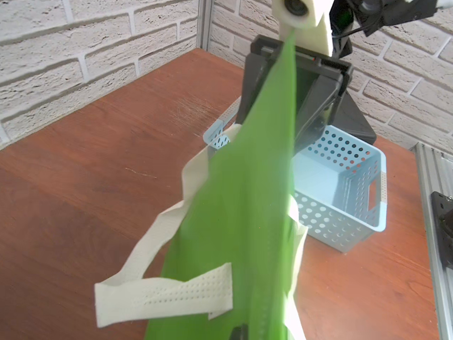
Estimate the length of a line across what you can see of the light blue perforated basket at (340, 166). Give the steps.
True size ≈ 23.3 cm
Edges: (338, 129), (342, 251)
Size in the image = √((342 − 338)² + (251 − 129)²) = 122 px
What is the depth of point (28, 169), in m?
0.359
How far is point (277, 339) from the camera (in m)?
0.068
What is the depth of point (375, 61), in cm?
64.8
